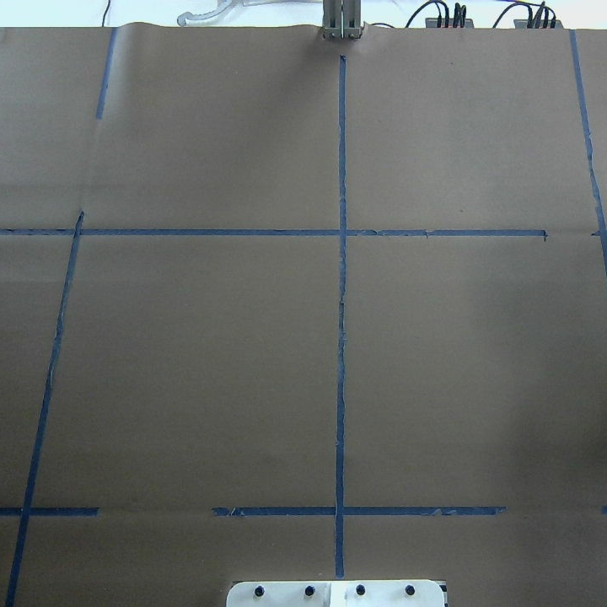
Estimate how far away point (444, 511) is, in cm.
75.9
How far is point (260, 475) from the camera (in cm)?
77.0
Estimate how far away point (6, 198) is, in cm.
91.5
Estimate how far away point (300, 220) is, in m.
0.903
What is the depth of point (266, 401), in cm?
80.4
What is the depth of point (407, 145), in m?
0.954
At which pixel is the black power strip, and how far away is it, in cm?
(459, 19), 112.3 cm
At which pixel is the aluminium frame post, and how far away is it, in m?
(341, 19), 0.992 m
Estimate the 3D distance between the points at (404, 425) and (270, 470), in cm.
18.7
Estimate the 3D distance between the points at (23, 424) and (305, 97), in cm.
65.3
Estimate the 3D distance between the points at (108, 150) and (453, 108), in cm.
56.6
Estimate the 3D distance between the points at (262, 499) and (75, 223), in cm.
50.2
